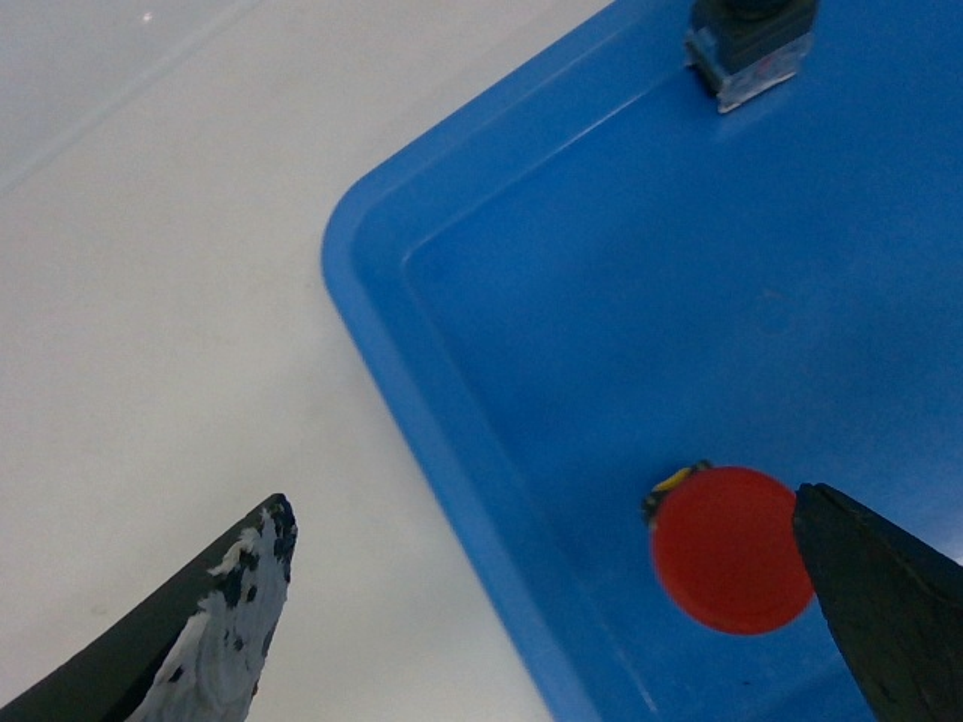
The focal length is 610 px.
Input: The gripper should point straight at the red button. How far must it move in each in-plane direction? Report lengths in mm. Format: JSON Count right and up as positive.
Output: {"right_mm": 46, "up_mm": -39}
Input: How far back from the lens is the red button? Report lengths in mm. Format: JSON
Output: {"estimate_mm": 142}
